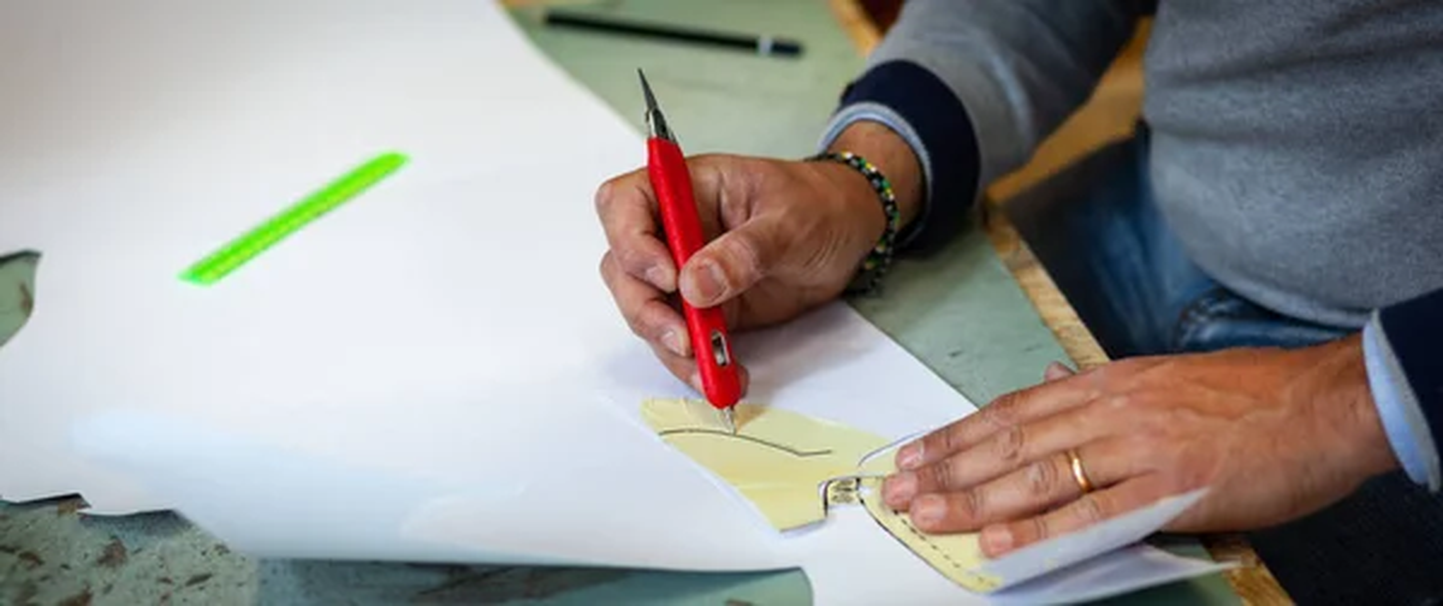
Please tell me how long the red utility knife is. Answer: 0.143 metres
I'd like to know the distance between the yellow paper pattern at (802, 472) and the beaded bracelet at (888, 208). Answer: 0.155 metres
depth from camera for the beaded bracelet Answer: 0.796 metres
